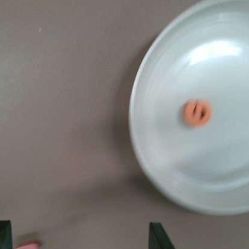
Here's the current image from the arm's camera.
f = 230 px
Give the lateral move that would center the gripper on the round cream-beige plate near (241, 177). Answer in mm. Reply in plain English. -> Taken left-right from the claw, the round cream-beige plate near (241, 177) is located 164 millimetres to the right.
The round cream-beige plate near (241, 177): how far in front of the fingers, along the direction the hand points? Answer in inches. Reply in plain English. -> In the gripper's forward direction, the gap from the tips to the round cream-beige plate near (241, 177) measures 3.2 inches.
